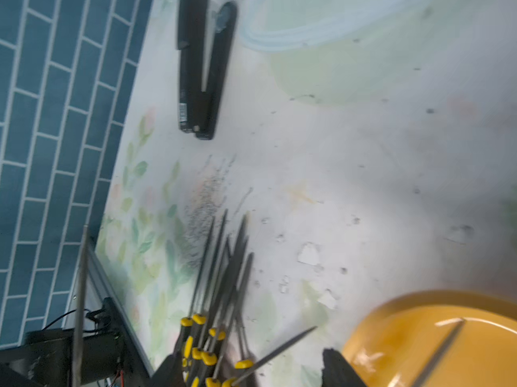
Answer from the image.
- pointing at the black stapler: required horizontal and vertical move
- left 5.6 cm, up 5.0 cm
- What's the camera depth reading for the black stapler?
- ~31.3 cm
